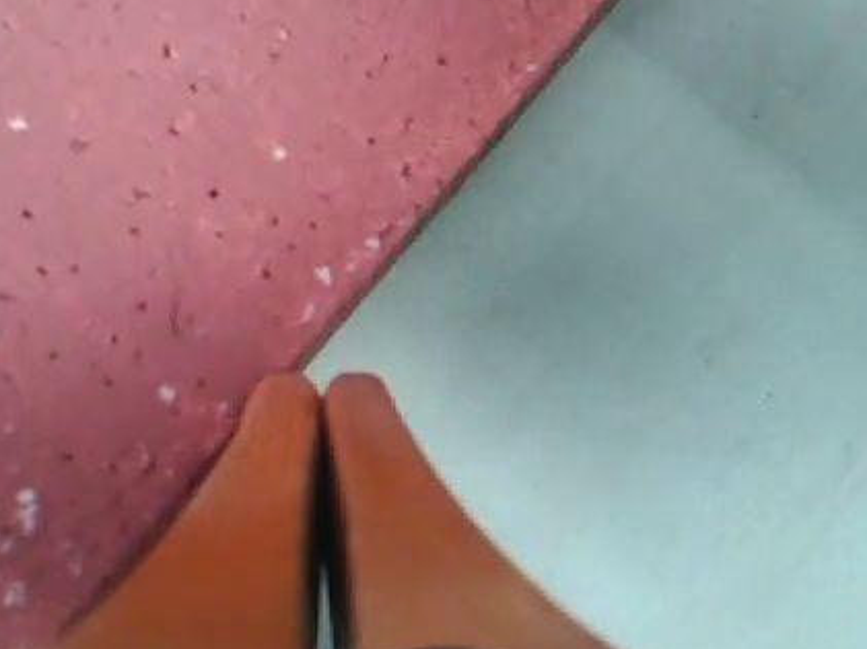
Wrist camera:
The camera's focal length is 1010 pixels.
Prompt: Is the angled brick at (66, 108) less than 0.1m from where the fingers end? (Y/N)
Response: Y

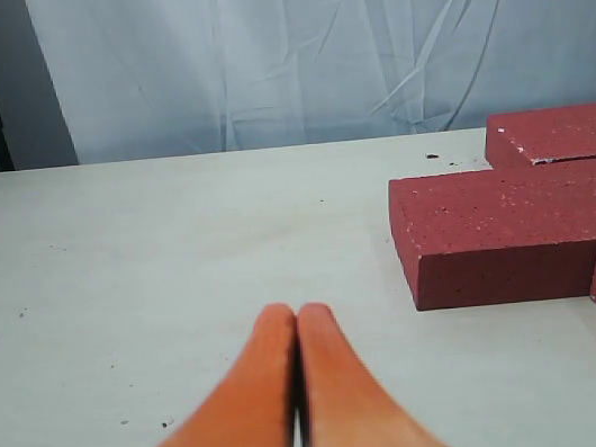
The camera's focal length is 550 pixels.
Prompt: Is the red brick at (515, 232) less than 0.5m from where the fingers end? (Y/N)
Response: Y

